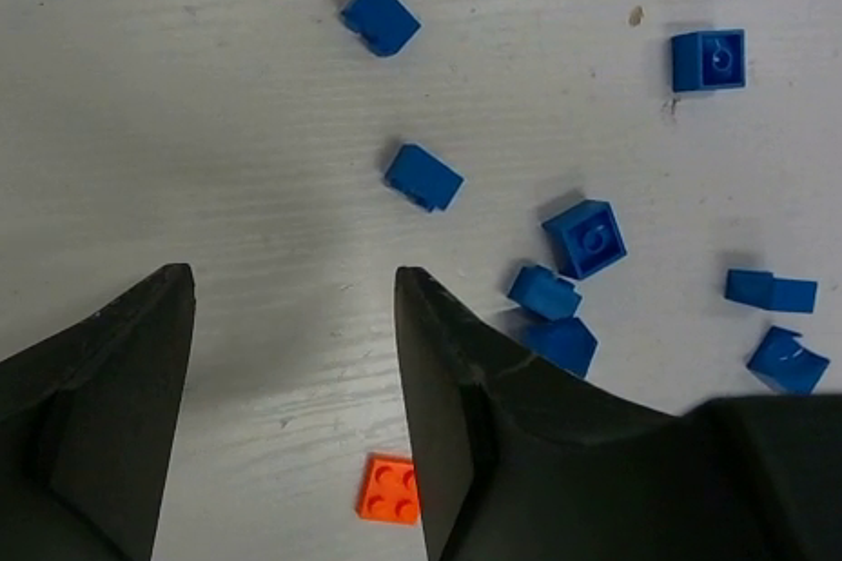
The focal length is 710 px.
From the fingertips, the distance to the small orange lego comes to 71 mm.
